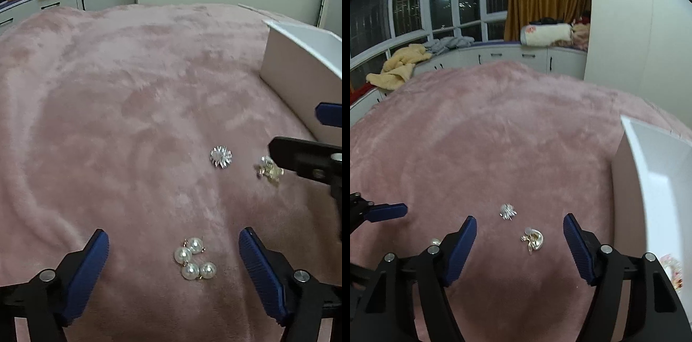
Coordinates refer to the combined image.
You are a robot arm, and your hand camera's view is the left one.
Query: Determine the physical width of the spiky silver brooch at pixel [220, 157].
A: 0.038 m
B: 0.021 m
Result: B
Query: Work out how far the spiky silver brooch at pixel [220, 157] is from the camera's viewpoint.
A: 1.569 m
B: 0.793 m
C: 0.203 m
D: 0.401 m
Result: C
